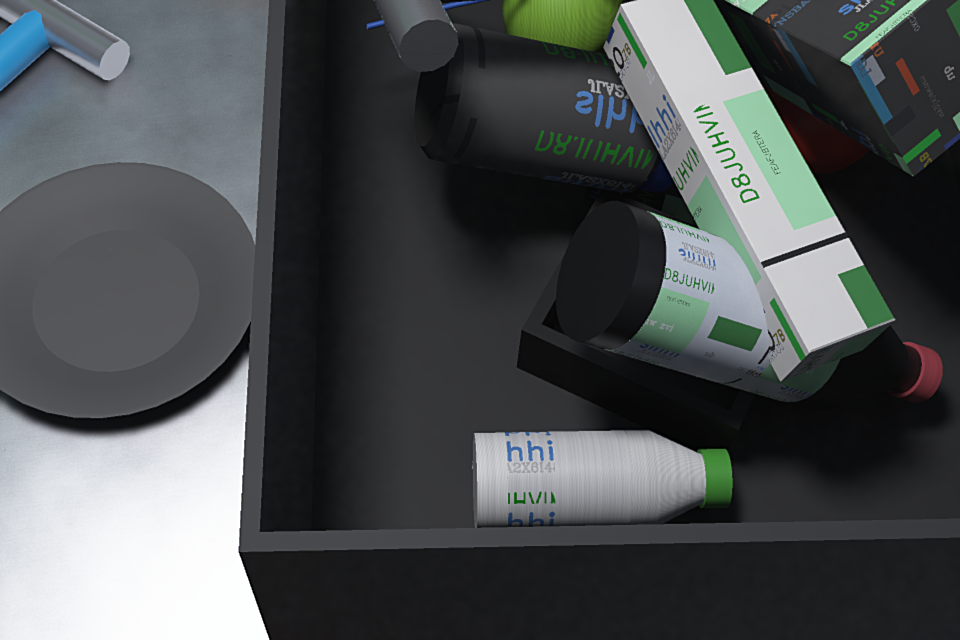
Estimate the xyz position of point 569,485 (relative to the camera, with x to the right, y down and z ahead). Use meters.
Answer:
(0.044, 0.081, 0.658)

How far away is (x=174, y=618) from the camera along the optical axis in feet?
2.196

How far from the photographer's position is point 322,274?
30.22 inches

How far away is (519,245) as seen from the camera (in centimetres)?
78.2

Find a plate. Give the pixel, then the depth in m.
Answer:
(119, 289), 0.756 m

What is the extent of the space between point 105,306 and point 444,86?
23.2 centimetres

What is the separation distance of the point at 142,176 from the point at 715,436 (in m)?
0.358

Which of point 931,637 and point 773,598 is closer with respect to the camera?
point 773,598

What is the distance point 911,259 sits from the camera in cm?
78.8

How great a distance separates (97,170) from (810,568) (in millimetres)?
478

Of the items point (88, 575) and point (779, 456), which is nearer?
point (88, 575)

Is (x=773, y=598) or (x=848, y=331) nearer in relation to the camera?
(x=773, y=598)

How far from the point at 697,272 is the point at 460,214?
0.220 meters

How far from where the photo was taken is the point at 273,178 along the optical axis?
53.6cm

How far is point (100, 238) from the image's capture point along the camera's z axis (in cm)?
77.3

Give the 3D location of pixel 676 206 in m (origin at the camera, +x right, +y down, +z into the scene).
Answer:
(0.114, -0.066, 0.777)

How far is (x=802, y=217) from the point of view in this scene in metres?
0.623

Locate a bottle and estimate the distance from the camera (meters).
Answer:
[592,478], 0.659 meters

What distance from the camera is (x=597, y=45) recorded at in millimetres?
803
